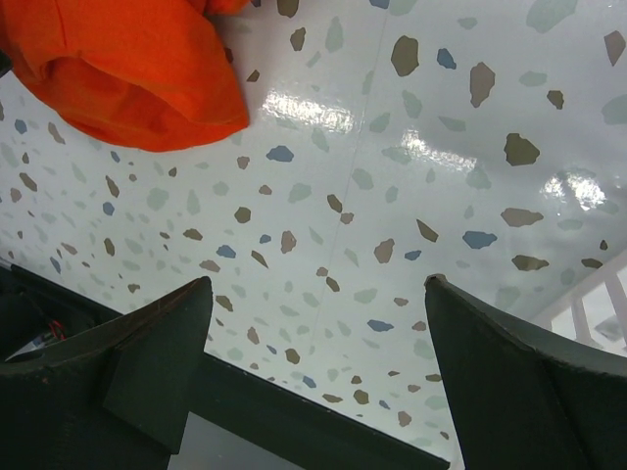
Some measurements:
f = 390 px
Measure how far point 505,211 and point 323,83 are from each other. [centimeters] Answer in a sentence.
In the real scene, point 505,211 and point 323,83 are separated by 12.7 cm, point to point.

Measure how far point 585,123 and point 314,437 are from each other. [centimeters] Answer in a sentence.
In the real scene, point 585,123 and point 314,437 are separated by 35.7 cm, point to point.

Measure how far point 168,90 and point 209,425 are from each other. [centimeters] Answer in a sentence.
In the real scene, point 168,90 and point 209,425 are separated by 40.4 cm, point to point.

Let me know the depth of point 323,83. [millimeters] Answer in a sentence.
The z-distance from the camera to point 323,83 is 221 mm.

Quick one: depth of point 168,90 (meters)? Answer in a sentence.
The range from the camera to point 168,90 is 0.199 m.

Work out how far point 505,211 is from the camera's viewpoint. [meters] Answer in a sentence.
Looking through the camera, point 505,211 is about 0.219 m away.

